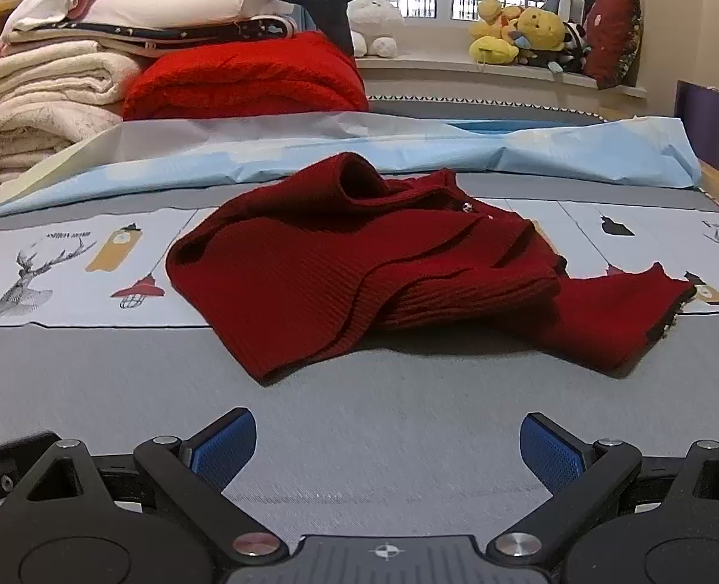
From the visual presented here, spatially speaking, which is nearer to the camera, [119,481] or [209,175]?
[119,481]

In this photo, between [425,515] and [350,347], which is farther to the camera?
[350,347]

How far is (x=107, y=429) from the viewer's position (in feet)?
1.092

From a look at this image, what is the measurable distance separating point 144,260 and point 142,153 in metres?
0.440

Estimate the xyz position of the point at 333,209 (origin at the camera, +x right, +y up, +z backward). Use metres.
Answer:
(-0.028, 0.086, -0.459)

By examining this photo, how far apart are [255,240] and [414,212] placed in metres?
0.182

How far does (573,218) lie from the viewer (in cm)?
63.2

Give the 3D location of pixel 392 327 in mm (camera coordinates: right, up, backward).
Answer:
(29, -31, -392)

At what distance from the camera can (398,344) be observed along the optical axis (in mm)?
412

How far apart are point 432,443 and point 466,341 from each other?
0.124 metres

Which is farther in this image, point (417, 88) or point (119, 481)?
point (417, 88)

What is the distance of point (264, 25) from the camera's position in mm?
888

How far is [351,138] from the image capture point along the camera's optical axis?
0.909 m

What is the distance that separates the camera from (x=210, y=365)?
1.308ft

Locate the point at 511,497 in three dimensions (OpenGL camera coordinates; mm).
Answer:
(105, -143, -273)

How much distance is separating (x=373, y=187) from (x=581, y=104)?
46.52 inches

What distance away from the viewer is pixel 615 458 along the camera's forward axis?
0.247 feet

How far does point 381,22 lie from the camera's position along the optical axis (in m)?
1.262

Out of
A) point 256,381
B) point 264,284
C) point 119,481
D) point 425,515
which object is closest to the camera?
point 119,481

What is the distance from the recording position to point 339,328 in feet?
1.329

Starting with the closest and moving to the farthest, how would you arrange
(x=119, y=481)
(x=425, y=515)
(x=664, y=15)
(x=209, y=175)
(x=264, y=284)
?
1. (x=119, y=481)
2. (x=425, y=515)
3. (x=264, y=284)
4. (x=209, y=175)
5. (x=664, y=15)

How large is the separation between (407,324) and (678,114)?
127.7 centimetres

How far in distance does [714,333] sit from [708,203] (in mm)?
488
